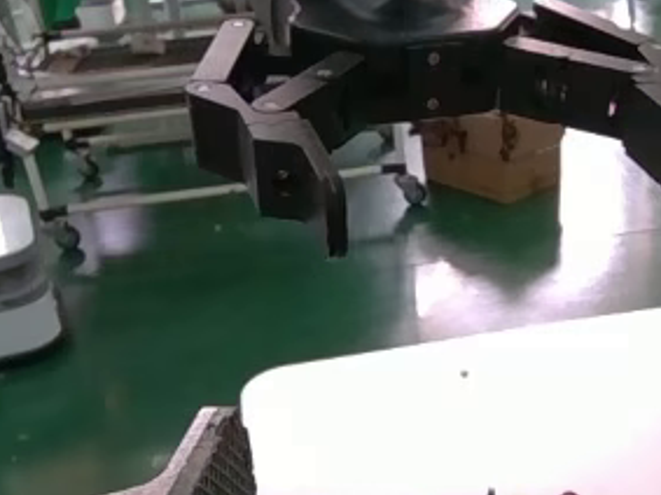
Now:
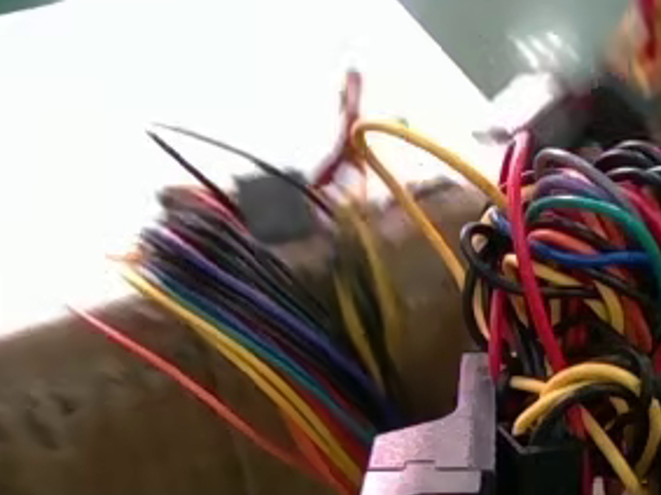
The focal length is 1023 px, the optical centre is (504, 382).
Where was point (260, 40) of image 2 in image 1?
out of view
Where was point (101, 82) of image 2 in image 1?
[573, 384]
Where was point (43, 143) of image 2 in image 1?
[537, 427]
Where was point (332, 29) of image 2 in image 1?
out of view
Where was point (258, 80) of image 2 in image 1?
out of view
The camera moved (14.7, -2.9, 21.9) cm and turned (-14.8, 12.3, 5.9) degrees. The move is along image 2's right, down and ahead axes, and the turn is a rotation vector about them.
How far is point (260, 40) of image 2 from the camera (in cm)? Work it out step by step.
In image 1: out of view, so can't triangulate
Depth ≈ 82.7 cm
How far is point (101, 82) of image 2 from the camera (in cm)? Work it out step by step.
In image 1: (573, 384)
Lens distortion: small
Corrected for the turn = (573, 384) rotated by (14.8, -12.3, -5.9) degrees = (336, 116)
Parallax in x = 336 − 101 = 235 px
Pixels from centre = 336 − 504 = -168 px
Depth = (focal length × move right − pixels from centre × move ahead) / parallax = (1023 × 14.7 − (-168) × 21.9) / 235 = (15038.1 − (-3679.2)) / 235 = 18717.3 / 235 = 79.6 cm
